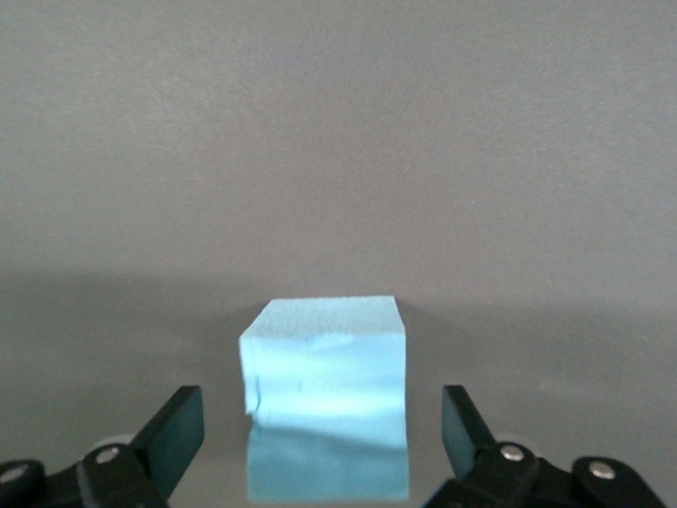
The point at [470, 243] is how far from the camera? Give it in mm. 189 millimetres.
The point at [134, 343] is how far from the camera? Give it in mm. 194 millimetres.
Report the depth value at the point at [551, 454]. Give it in mm. 202 millimetres.
